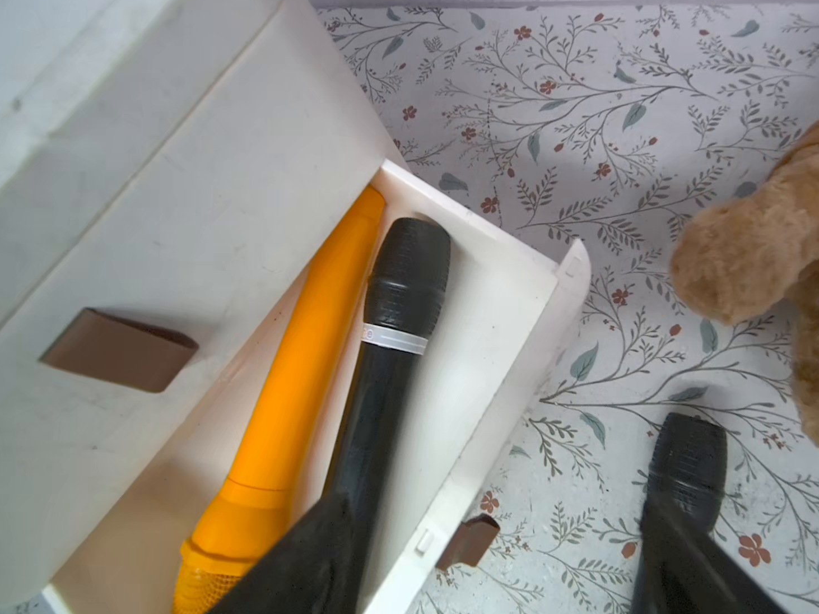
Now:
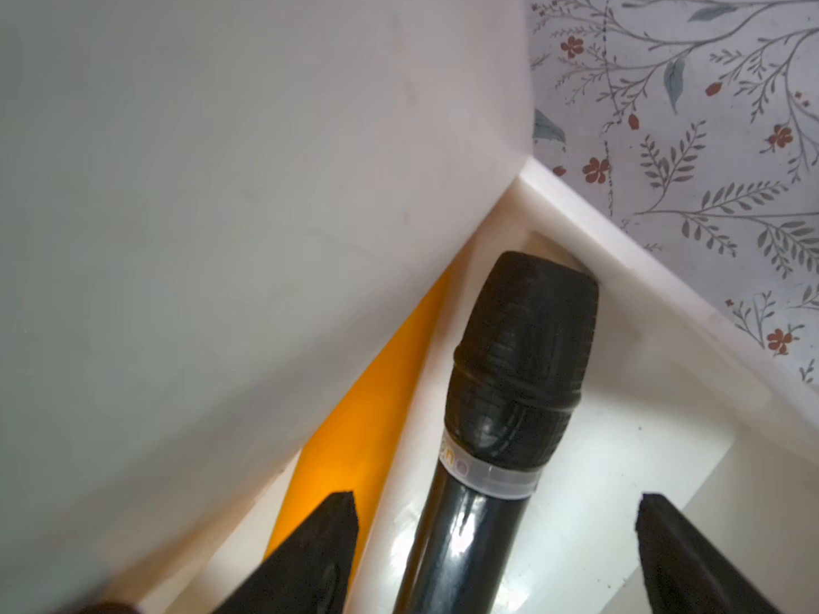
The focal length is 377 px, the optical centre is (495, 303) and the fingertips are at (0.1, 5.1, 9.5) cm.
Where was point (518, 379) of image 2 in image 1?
[400, 283]
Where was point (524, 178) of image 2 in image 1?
[383, 169]
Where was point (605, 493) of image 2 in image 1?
[479, 357]
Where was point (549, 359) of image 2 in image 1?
[417, 270]
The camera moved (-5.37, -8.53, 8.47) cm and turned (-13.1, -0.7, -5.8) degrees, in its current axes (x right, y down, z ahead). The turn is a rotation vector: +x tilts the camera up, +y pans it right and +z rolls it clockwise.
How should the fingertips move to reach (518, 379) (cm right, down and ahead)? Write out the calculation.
In image 1: (400, 283)
Lens distortion: small
Corrected for the turn = (400, 283) rotated by (13.1, 0.7, 5.8) degrees = (408, 184)
Parallax in y = 184 - 379 = -195 px
Pixels from centre = 184 - 303 = -119 px
Depth = (focal length * move down - pixels from centre * move ahead) / parallax = (377 * (-8.53) - (-119) * 8.47) / (-195) = (-3215.81 - (-1007.93)) / (-195) = -2207.88 / (-195) = 11.3 cm
Right of the camera: about 0.7 cm
Down from the camera: about 2.1 cm
Offset = (right, down, depth) - fingertips = (0.7, 2.1, 11.3) - (0.1, 5.1, 9.5) = (0.6, -3.0, 1.8) cm
Between the fingers? no
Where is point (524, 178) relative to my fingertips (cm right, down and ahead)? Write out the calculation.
In image 1: (383, 169)
Lens distortion: small
Corrected for the turn = (383, 169) rotated by (13.1, 0.7, 5.8) degrees = (395, 50)
Parallax in x = 395 - 524 = -129 px
Pixels from centre = 395 - 495 = -100 px
Depth = (focal length * move right - pixels from centre * move ahead) / parallax = (377 * (-5.37) - (-100) * 8.47) / (-129) = (-2024.49 - (-847)) / (-129) = -1177.49 / (-129) = 9.1 cm
Right of the camera: about 0.7 cm
Down from the camera: about -2.8 cm
Offset = (right, down, depth) - fingertips = (0.7, -2.8, 9.1) - (0.1, 5.1, 9.5) = (0.6, -7.9, -0.4) cm
Between the fingers? no
